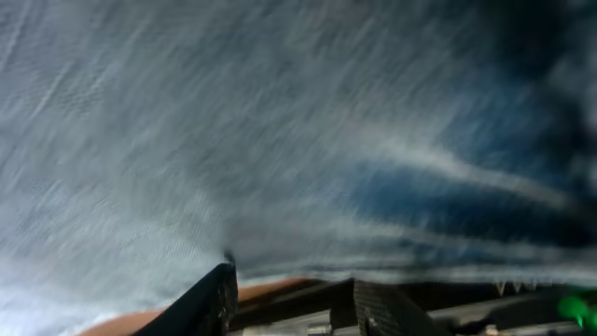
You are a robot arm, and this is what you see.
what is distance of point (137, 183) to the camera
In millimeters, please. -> 88 millimeters
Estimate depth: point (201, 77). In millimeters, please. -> 69 millimeters
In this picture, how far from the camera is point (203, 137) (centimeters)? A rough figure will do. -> 8 centimeters
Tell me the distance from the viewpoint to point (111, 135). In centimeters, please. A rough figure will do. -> 8 centimeters
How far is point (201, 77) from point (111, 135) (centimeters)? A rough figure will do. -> 3 centimeters
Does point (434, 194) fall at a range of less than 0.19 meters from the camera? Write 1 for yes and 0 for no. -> 1
